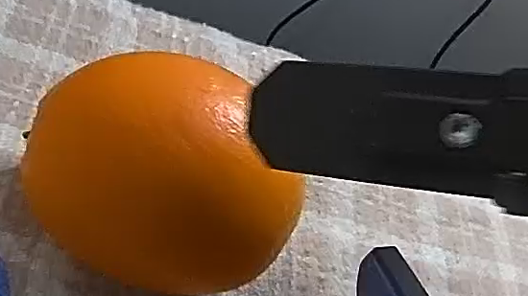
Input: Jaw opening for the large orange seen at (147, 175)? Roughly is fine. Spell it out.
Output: Seven centimetres.
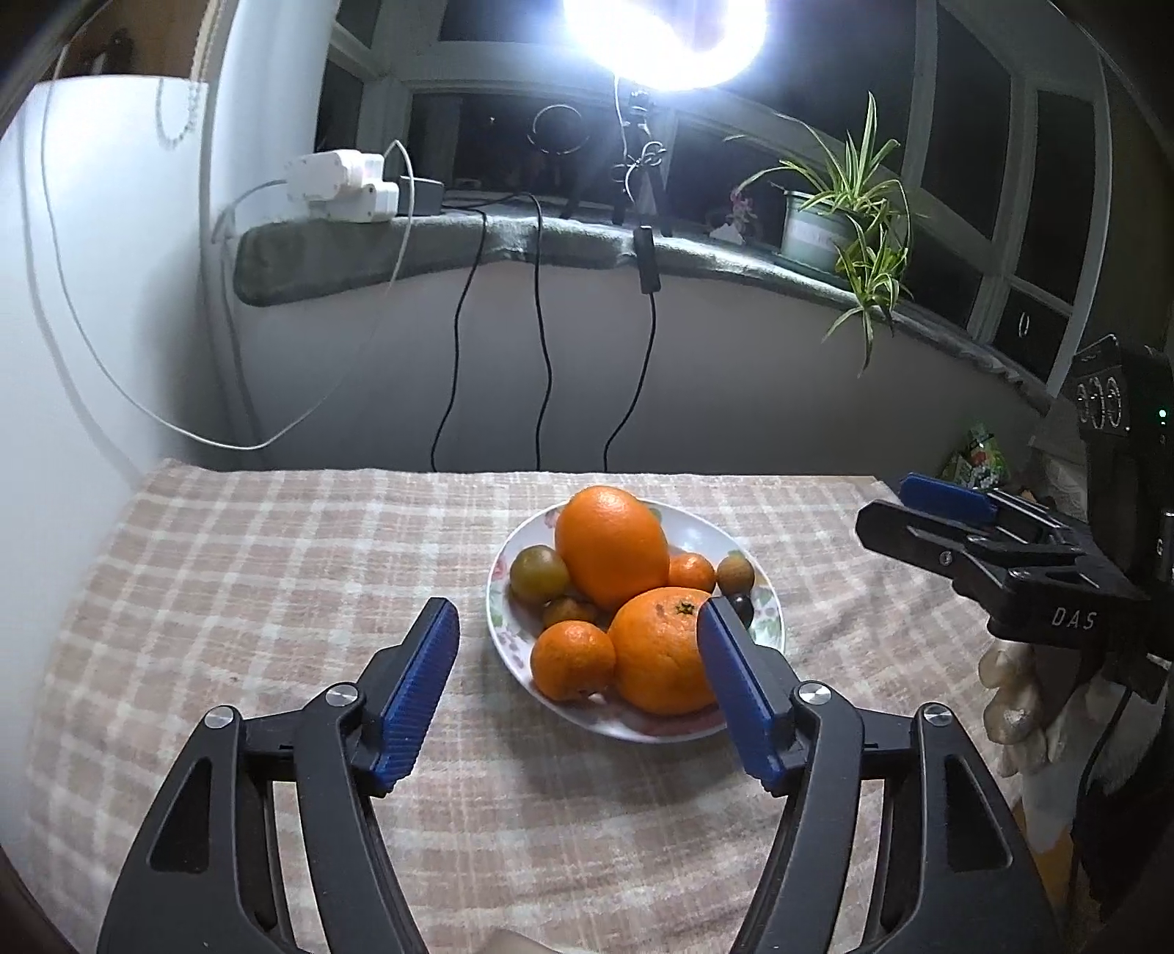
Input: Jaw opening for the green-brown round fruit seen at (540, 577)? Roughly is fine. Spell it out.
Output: Three centimetres.
